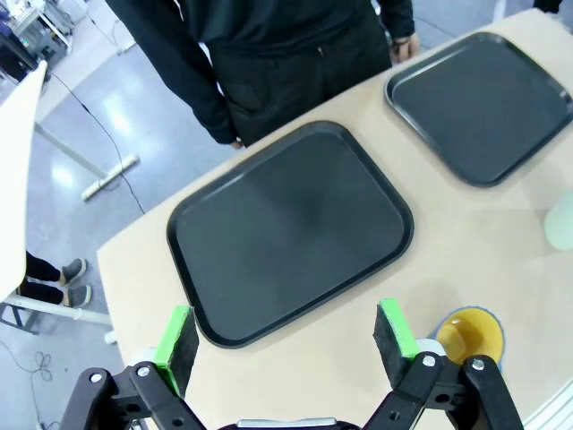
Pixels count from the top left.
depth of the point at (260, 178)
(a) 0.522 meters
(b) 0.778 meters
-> (a) 0.522 meters
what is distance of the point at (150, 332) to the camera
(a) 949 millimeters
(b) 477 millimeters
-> (b) 477 millimeters
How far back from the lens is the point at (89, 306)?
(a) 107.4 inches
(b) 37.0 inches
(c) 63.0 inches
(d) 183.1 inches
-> (c) 63.0 inches
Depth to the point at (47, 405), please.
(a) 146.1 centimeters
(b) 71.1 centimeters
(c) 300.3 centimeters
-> (a) 146.1 centimeters
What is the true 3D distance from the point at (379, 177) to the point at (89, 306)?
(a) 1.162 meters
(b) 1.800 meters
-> (b) 1.800 meters
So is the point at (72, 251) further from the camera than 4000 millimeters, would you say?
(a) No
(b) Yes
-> (a) No
